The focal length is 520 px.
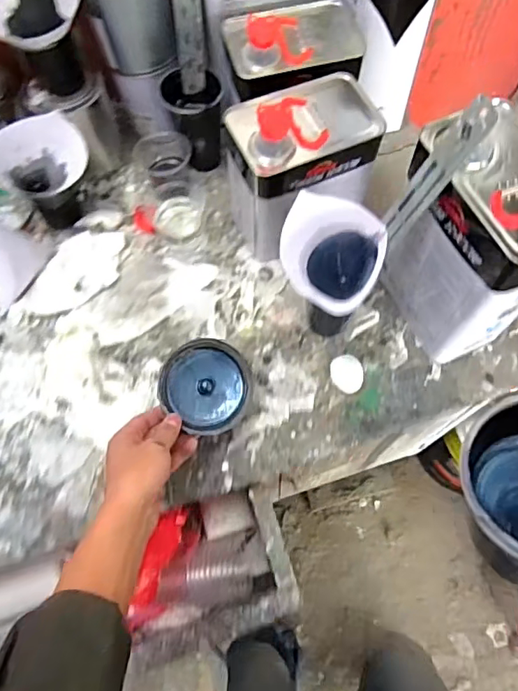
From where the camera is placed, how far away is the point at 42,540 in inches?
23.57

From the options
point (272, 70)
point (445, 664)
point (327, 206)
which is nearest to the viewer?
point (327, 206)

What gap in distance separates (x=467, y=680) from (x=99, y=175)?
4.400 feet

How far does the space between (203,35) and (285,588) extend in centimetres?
68.7

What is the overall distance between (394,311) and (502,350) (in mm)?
146

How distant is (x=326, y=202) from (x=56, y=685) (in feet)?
1.493

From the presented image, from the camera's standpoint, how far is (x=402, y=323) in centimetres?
67.0

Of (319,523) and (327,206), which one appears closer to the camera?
(327,206)

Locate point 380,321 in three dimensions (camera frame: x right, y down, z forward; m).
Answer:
(0.162, -0.033, 0.682)

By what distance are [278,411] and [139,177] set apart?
1.358 feet

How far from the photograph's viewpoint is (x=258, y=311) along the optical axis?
68.5 centimetres

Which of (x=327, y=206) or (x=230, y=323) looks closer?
(x=327, y=206)

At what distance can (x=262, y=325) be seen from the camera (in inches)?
26.74

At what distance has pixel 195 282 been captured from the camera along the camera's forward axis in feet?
2.251

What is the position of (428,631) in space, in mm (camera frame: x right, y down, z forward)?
(410, 679, 1288)

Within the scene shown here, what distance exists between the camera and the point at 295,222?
54.0cm

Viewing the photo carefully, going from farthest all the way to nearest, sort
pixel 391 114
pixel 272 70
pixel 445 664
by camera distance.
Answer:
pixel 445 664 > pixel 391 114 > pixel 272 70

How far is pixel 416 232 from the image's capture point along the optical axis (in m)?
0.543

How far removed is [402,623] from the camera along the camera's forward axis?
1.300 meters

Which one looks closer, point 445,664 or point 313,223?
point 313,223

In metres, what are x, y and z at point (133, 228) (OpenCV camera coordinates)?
(-0.180, -0.170, 0.743)

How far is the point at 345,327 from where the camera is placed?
0.669 meters

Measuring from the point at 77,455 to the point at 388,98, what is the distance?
2.063 feet
